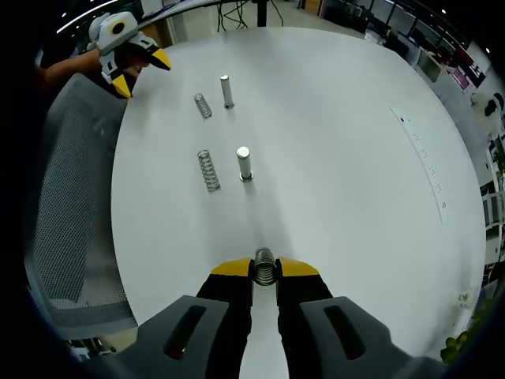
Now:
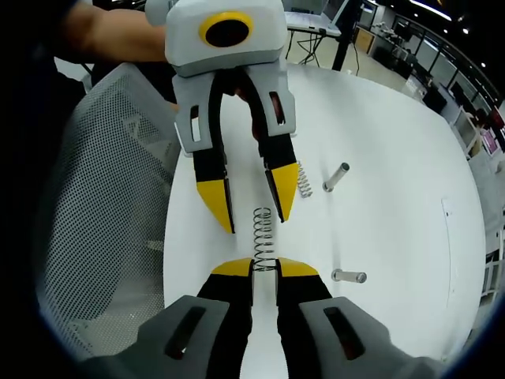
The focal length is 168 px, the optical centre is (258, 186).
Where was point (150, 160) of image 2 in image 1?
[100, 138]
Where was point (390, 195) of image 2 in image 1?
[305, 100]
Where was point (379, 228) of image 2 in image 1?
[293, 128]
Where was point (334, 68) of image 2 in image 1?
[259, 25]
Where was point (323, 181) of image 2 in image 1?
[225, 104]
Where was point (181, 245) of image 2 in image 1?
[120, 186]
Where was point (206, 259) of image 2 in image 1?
[135, 189]
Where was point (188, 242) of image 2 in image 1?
[124, 182]
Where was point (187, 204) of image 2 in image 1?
[124, 155]
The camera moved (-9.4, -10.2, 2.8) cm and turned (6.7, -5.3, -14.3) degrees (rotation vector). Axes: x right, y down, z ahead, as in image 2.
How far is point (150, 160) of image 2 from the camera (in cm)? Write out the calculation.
Same point in image 1: (100, 138)
Lens distortion: too large to triangulate
Depth ≈ 22.1 cm
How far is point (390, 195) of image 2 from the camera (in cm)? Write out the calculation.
Same point in image 1: (305, 100)
Lens distortion: too large to triangulate
Depth ≈ 22.1 cm
